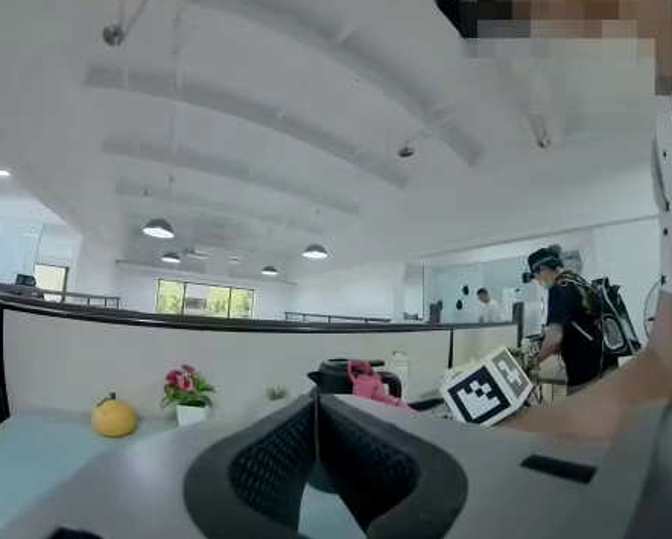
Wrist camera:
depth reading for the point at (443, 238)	3.99 metres
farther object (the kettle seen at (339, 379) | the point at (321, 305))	The point at (321, 305)
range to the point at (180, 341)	0.47 metres
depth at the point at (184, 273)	4.88 metres
